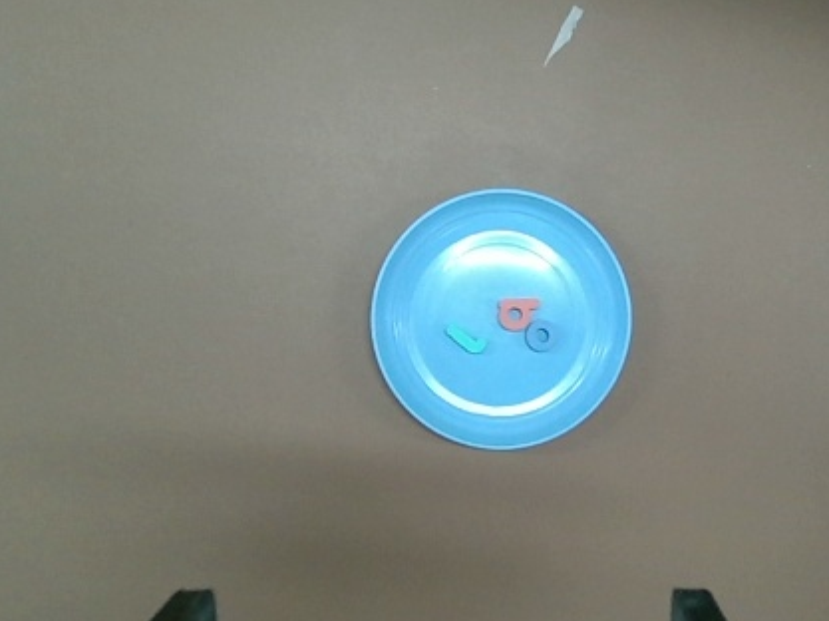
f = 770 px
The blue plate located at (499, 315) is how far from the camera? ~23.7 in
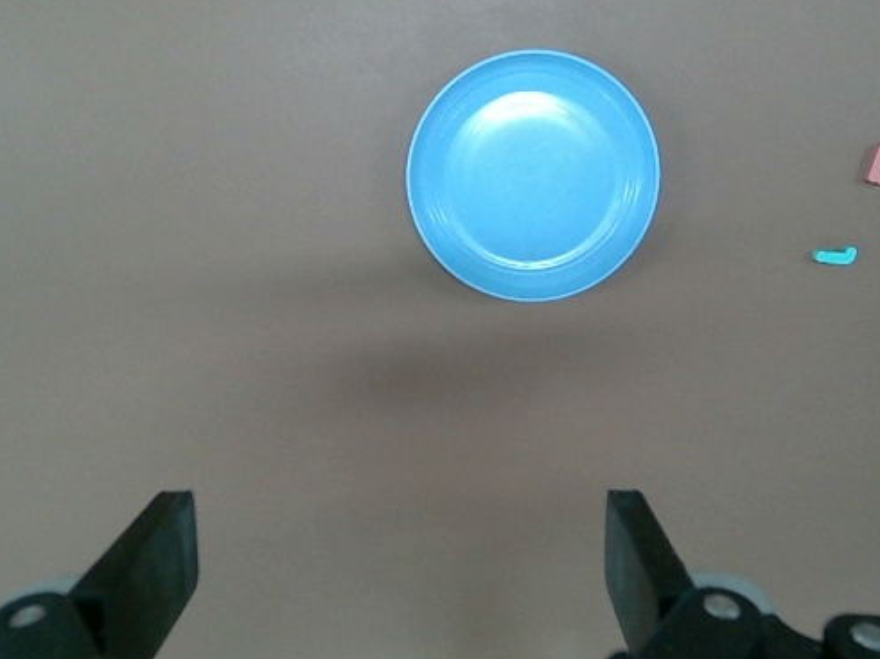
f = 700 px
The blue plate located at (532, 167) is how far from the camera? ~22.0 in
